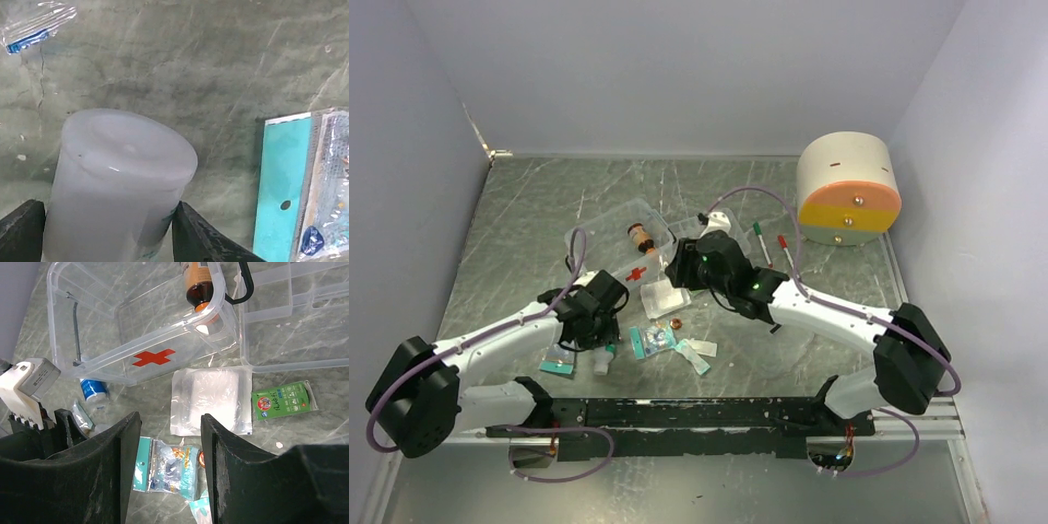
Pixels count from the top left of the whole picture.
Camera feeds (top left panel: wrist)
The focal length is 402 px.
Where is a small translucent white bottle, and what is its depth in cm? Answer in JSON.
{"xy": [117, 211], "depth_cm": 12.1}
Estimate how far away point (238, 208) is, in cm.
18.0
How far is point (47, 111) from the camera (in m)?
0.150
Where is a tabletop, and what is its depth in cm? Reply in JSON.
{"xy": [228, 37], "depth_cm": 14.2}
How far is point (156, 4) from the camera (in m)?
0.134
